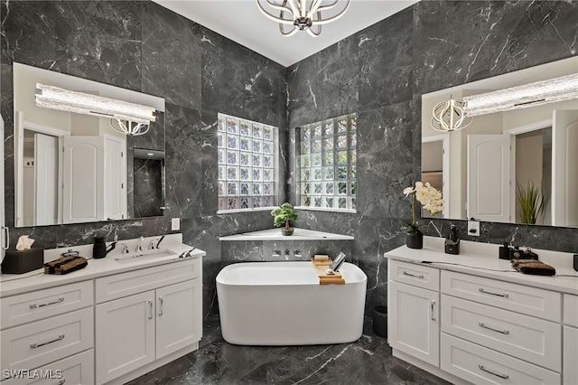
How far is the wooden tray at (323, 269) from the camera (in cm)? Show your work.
Endpoints: (312, 257), (344, 283)
Real span ≈ 37.6 cm
Span in the image = √((344 − 312)² + (283 − 257)²) = 41 px
Focal length ≈ 270 px
Distance = focal length × real span / span in the image = 270 × 37.6 / 41 = 247.6 cm
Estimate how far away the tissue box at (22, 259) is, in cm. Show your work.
Endpoints: (0, 264), (44, 261)
Real span ≈ 28.4 cm
Span in the image = √((44 − 0)² + (264 − 261)²) = 44 px
Distance = focal length × real span / span in the image = 270 × 28.4 / 44 = 174.3 cm
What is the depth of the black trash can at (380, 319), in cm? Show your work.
Endpoints: (380, 305), (380, 337)
Real span ≈ 30.7 cm
Span in the image = 337 − 305 = 32 px
Distance = focal length × real span / span in the image = 270 × 30.7 / 32 = 259.0 cm
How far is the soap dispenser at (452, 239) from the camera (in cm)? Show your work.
Endpoints: (452, 224), (451, 254)
Real span ≈ 25.8 cm
Span in the image = √((452 − 451)² + (254 − 224)²) = 30 px
Distance = focal length × real span / span in the image = 270 × 25.8 / 30 = 232.2 cm
